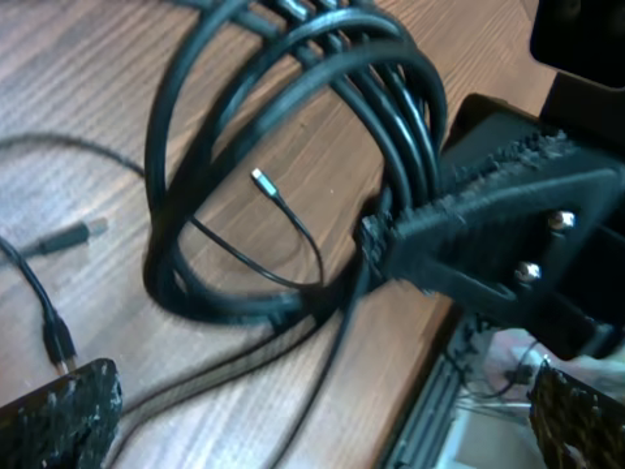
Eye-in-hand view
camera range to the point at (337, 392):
16.6 inches.
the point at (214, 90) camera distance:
15.1 inches.
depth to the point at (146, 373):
12.7 inches.
